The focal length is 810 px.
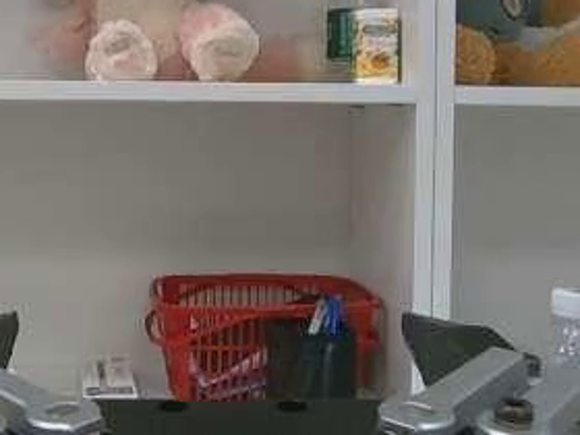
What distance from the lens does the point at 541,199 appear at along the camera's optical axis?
110.4 cm

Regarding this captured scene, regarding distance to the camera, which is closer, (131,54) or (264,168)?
(131,54)

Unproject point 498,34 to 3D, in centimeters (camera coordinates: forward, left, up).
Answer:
(96.6, -23.8, 21.4)

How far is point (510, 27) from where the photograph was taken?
0.97 m

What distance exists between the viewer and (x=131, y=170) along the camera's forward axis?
0.99 metres

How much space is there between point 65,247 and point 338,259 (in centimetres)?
34.6

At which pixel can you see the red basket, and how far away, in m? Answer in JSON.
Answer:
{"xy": [245, 334], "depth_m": 0.866}

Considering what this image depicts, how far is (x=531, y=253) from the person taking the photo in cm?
111.1

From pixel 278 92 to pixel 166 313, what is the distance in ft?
0.86

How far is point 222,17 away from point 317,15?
23.6cm

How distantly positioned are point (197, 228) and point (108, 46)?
30.4 centimetres

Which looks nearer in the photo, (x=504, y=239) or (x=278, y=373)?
(x=278, y=373)

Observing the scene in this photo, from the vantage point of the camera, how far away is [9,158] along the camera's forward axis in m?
0.96

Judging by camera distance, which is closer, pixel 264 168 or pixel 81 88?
pixel 81 88

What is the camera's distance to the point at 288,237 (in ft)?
3.43

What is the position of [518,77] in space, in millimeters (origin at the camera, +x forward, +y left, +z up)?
(924, -249, 156)

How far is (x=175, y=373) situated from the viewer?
878mm

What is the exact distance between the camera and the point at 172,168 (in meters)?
1.00
